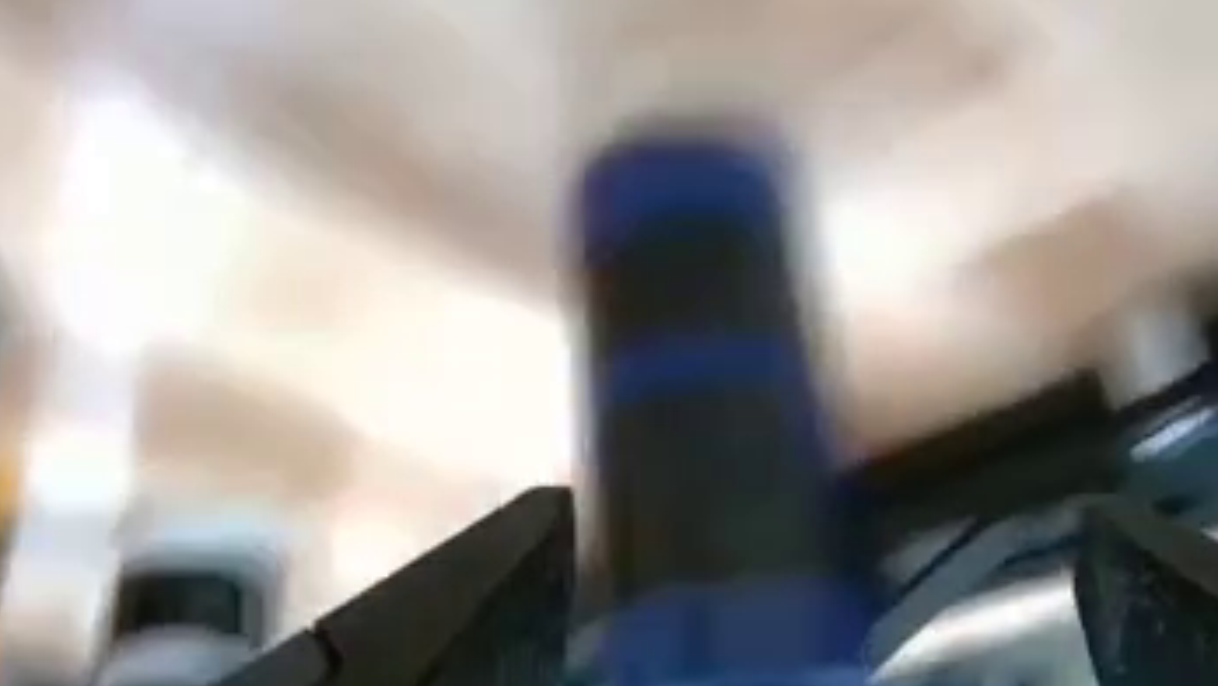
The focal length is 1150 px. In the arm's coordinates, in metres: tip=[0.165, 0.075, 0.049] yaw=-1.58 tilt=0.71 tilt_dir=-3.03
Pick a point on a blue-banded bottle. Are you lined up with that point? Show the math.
Blue-banded bottle: pixel (719, 554)
Spot straight below the gripper: (764, 30)
Gap right in the image: about -0.012 m
Gap up in the image: about -0.018 m
Image right, in the arm's axes = (cos(yaw), sin(yaw)) = (cos(-1.58), sin(-1.58)) = (-0.009, -1.000)
Image up, in the arm's axes = (-sin(yaw), cos(yaw)) = (1.000, -0.009)
Move = gap right * image right + gap up * image up = -0.012 * (-0.009, -1.000) + (-0.018) * (1.000, -0.009) = (-0.018, 0.012) m
New position = tip + move = (0.165, 0.075) + (-0.018, 0.012) = (0.147, 0.087) m
Length of the move = sqrt((-0.018)^2 + 0.012^2) = 0.022 m
Lined up (within 0.02 m)? 0.022 >= 0.02, so no
